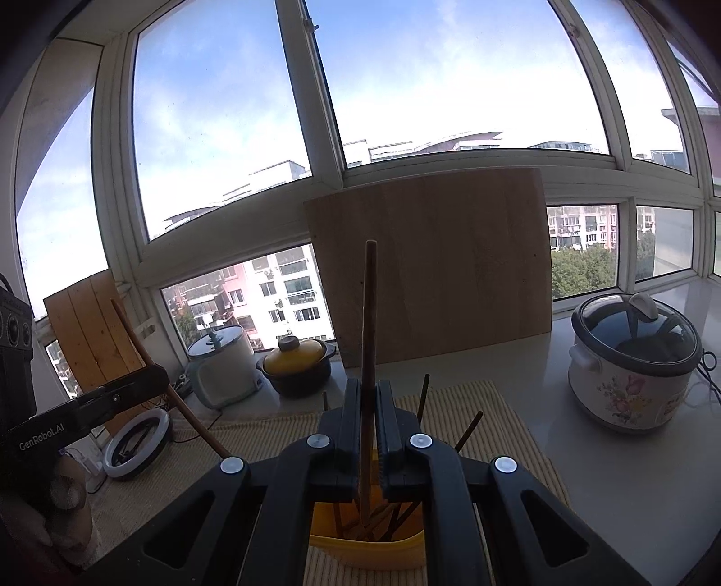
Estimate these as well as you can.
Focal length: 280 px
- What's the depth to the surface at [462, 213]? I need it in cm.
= 54.9
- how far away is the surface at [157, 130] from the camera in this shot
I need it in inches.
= 21.3
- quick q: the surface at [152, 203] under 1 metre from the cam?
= Yes.
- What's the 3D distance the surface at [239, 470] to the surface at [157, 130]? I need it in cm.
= 98.6
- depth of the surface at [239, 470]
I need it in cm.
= 6.3
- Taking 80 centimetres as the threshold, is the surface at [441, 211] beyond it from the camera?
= No.
